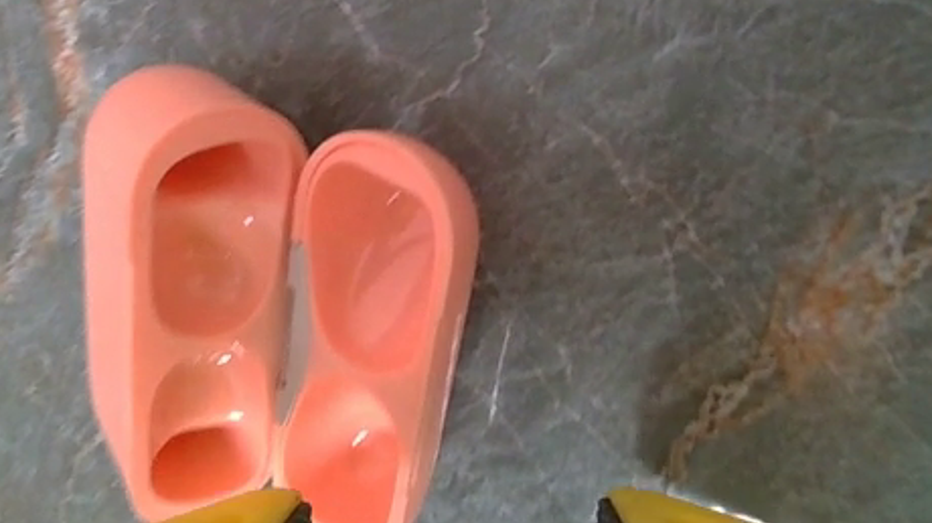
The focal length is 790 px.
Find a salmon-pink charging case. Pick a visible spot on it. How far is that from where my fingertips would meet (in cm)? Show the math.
Where the fingertips would meet: pixel (453, 522), depth ≈ 9.3 cm
Salmon-pink charging case: pixel (201, 181), depth ≈ 9.4 cm
Forward = object depth - fingertip depth = 9.4 - 9.3 = 0.1 cm
Right of the fingertips ≈ -3.0 cm
Down from the fingertips ≈ -4.0 cm
Straight-line distance = √(forward² + right² + down²) = √(0.1² + (-3.0)² + (-4.0)²) = 5.0 cm
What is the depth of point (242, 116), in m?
0.093
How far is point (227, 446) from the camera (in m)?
0.107
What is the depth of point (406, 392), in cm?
9.6
